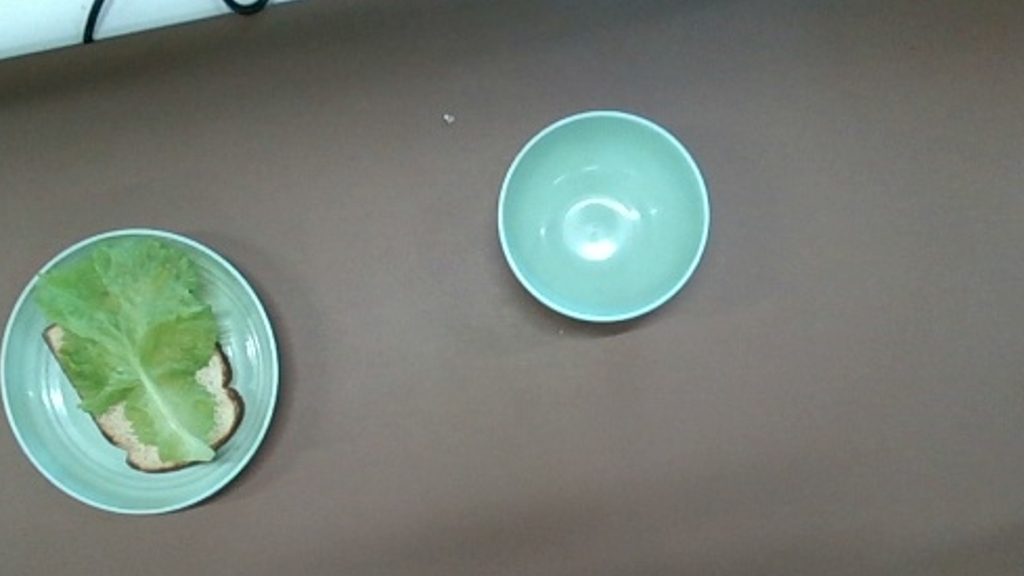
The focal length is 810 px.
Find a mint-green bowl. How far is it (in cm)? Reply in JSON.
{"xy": [602, 204], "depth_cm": 55.9}
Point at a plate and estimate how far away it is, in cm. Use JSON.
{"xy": [61, 440], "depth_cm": 57.8}
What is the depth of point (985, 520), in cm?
56.2
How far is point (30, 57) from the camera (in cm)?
59.1
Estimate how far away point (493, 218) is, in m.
0.575
